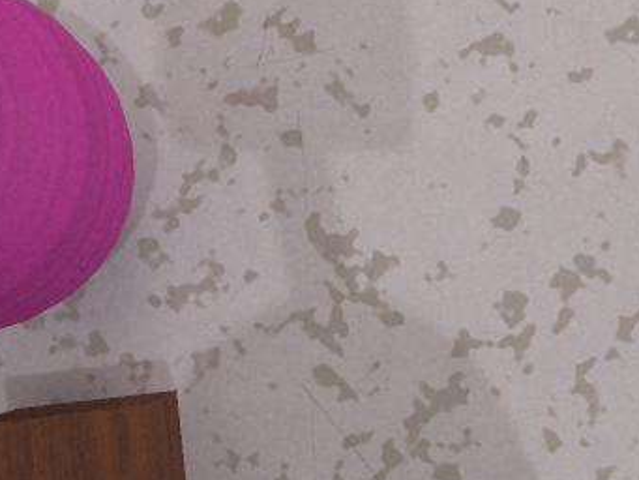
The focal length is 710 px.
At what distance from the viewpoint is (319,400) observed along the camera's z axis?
166 millimetres

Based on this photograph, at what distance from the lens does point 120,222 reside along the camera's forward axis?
0.142m

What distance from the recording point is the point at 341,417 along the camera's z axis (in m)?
0.166

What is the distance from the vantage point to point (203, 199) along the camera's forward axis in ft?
0.565

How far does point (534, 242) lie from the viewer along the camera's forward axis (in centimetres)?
16.8

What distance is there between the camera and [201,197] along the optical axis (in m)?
0.172
